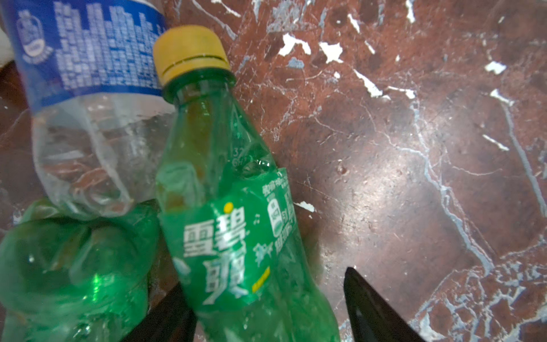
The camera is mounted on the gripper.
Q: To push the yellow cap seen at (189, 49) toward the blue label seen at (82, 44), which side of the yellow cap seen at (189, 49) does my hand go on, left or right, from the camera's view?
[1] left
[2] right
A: [2]
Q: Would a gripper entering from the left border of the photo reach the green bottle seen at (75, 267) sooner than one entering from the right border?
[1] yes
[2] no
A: [1]
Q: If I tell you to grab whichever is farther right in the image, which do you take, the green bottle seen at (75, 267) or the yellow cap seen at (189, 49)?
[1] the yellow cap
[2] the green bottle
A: [1]
